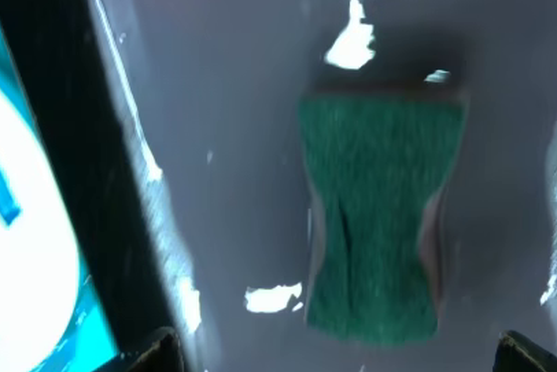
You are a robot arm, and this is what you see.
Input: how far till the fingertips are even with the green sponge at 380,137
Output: 6 cm.
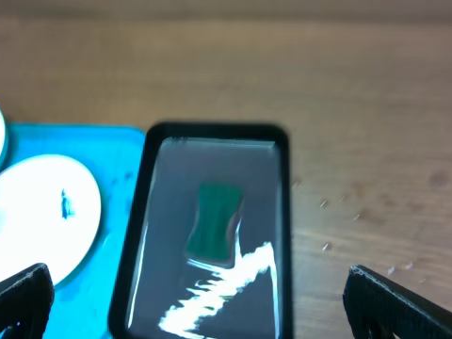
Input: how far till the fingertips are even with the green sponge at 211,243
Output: 22 cm.
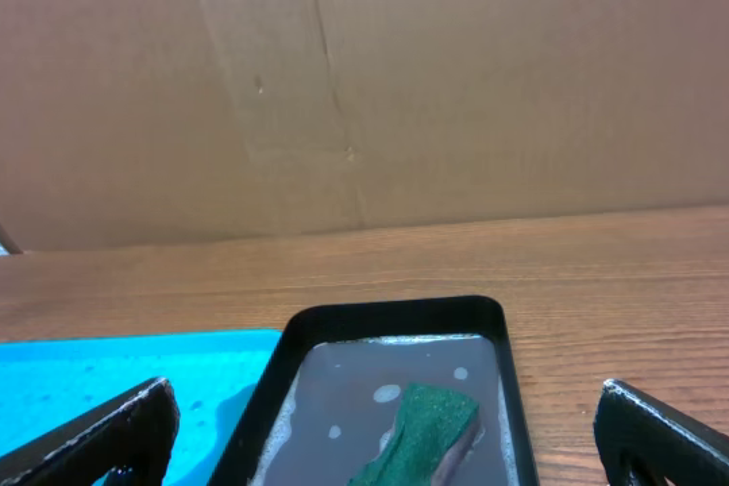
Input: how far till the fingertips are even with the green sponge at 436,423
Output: 15 cm.
